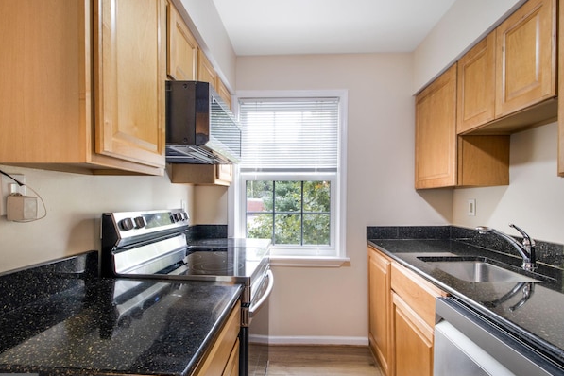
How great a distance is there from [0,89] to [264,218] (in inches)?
75.2

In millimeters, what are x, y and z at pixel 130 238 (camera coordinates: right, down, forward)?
(-698, 234, 1256)

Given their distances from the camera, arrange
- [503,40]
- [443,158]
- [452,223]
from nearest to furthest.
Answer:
[503,40], [443,158], [452,223]

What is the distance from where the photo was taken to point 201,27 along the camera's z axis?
151cm

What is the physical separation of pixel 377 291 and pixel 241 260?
115 cm

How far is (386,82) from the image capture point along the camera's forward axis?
2.36m

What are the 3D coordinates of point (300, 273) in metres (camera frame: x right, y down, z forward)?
(0.16, 0.72, 2.33)

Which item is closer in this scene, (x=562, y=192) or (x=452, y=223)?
(x=562, y=192)

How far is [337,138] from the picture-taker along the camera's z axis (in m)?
2.40

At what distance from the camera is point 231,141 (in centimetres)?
162

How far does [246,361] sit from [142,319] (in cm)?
59

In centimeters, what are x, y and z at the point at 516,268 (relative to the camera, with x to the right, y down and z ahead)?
(117, 40, 141)

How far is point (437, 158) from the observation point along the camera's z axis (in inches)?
78.9

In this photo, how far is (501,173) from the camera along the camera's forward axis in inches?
70.2

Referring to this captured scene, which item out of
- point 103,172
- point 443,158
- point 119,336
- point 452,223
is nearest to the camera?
point 119,336

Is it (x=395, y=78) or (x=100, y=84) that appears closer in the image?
(x=100, y=84)

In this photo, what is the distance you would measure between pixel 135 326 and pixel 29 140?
22.3 inches

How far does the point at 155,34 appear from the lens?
107cm

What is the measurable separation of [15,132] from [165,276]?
707mm

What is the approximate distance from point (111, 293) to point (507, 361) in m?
1.28

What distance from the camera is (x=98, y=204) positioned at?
1.20m

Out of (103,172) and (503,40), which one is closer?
(103,172)

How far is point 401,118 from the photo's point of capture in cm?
235
